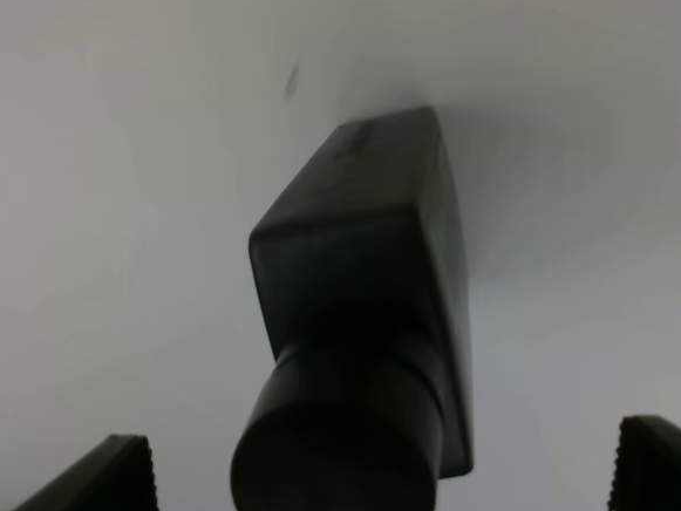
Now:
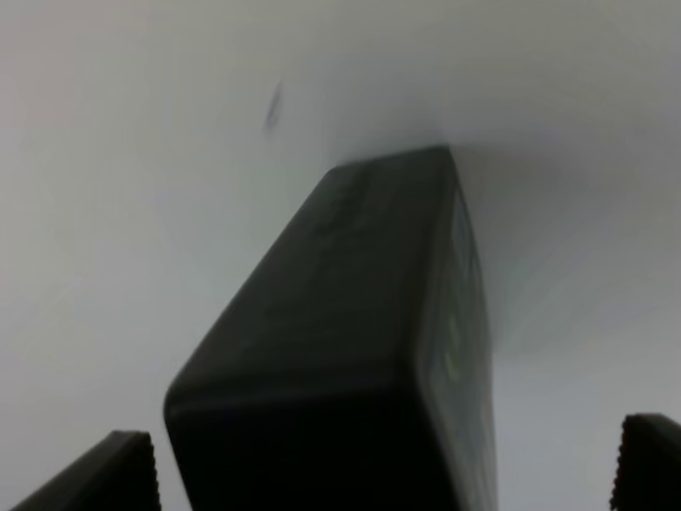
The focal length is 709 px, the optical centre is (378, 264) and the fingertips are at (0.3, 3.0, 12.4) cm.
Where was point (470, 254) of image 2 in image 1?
[453, 191]
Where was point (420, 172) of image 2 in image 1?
[413, 123]
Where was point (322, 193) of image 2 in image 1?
[336, 137]
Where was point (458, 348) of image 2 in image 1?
[445, 231]
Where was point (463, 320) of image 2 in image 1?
[452, 224]
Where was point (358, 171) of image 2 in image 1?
[362, 124]
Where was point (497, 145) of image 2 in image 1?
[474, 107]
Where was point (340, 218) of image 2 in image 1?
[354, 148]
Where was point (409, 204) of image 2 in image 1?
[407, 139]
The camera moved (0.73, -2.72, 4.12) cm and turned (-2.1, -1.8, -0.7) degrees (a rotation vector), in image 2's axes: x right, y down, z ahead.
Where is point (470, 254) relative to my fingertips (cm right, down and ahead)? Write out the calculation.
In image 1: (453, 191)
Lens distortion: small
With the camera's turn undone = (453, 191) rotated by (2.1, 1.8, 0.7) degrees = (477, 165)
Shift in y = 165 − 254 = -89 px
Pixels from centre = 165 − 264 = -99 px
Depth = (focal length × move down − pixels from centre × move ahead) ÷ shift = (709 × (-2.72) − (-99) × 4.12) ÷ (-89) = (-1928.48 − (-407.88)) ÷ (-89) = -1520.6 ÷ (-89) = 17.1 cm
Right of the camera = (x − centre x) × depth ÷ focal length = (470 − 378) × 17.1 ÷ 709 = 2.2 cm
Down from the camera = (y − centre y) × depth ÷ focal length = (254 − 264) × 17.1 ÷ 709 = -0.2 cm
Offset = (right, down, depth) − fingertips = (2.2, -0.2, 17.1) − (0.3, 3.0, 12.4) = (1.9, -3.2, 4.7) cm
Between the fingers? no
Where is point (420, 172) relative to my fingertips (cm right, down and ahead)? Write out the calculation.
In image 1: (413, 123)
Lens distortion: small
With the camera's turn undone = (413, 123) rotated by (2.1, 1.8, 0.7) degrees = (438, 96)
Shift in y = 96 − 172 = -76 px
Pixels from centre = 96 − 264 = -168 px
Depth = (focal length × move down − pixels from centre × move ahead) ÷ shift = (709 × (-2.72) − (-168) × 4.12) ÷ (-76) = (-1928.48 − (-692.16)) ÷ (-76) = -1236.32 ÷ (-76) = 16.3 cm
Right of the camera = (x − centre x) × depth ÷ focal length = (420 − 378) × 16.3 ÷ 709 = 1.0 cm
Down from the camera = (y − centre y) × depth ÷ focal length = (172 − 264) × 16.3 ÷ 709 = -2.1 cm
Offset = (right, down, depth) − fingertips = (1.0, -2.1, 16.3) − (0.3, 3.0, 12.4) = (0.7, -5.1, 3.9) cm
Between the fingers? no
